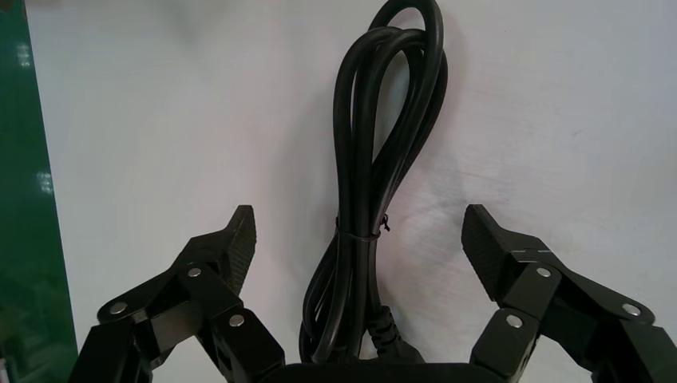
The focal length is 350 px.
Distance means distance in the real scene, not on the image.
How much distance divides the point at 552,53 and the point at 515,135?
1.35 inches

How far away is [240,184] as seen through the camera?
8.41 inches

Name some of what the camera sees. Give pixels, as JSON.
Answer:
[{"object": "thick black cable", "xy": [363, 159]}]

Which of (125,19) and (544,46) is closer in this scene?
(544,46)

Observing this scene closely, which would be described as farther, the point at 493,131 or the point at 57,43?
the point at 57,43

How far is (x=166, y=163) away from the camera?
0.767 feet

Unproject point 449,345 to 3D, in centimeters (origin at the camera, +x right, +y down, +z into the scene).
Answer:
(5.8, 7.9, 18.2)

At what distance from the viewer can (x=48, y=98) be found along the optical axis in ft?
0.870

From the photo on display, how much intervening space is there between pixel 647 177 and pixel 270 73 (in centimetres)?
17.8

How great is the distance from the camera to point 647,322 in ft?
0.288

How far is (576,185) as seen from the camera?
14.5cm

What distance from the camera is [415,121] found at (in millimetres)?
146

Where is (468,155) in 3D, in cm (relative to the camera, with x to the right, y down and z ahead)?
(5.9, -1.8, 15.9)

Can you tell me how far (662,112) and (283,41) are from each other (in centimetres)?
16.7

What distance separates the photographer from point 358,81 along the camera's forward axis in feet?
0.477

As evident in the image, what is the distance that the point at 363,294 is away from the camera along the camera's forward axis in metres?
0.161
